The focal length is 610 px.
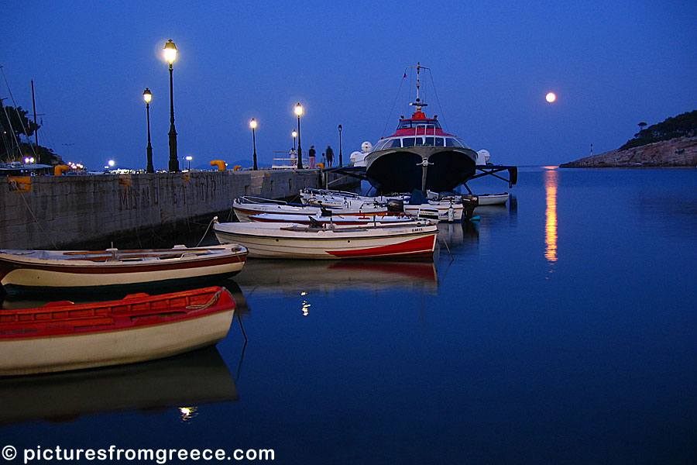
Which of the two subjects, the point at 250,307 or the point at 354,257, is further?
the point at 354,257

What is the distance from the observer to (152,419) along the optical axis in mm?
6723

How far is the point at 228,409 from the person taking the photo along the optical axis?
700cm

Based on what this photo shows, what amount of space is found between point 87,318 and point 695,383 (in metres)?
7.65

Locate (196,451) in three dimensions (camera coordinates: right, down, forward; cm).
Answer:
(-151, 217, 609)

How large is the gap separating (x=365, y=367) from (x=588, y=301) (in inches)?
239

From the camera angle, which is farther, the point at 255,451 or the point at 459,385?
the point at 459,385

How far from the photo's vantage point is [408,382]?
7.74 m

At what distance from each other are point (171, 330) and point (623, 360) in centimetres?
617

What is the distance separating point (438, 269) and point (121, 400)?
10.1 metres

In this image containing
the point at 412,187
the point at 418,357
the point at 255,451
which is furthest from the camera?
the point at 412,187

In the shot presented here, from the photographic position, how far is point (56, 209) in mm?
13594

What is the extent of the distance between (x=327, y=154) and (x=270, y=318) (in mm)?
68188

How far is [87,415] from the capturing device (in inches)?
267

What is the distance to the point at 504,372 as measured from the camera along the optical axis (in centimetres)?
809

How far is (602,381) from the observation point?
7.76 meters

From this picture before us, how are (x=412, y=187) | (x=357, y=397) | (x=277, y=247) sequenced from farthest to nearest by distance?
(x=412, y=187), (x=277, y=247), (x=357, y=397)

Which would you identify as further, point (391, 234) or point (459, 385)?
point (391, 234)

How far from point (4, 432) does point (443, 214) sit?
823 inches

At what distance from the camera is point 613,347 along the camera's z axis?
9164 mm

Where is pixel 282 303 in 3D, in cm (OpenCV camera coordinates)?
(-130, 139, 1202)

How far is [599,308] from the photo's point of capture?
11.6 m

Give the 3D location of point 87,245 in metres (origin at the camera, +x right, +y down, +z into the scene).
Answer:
(-6.33, 0.31, 14.85)
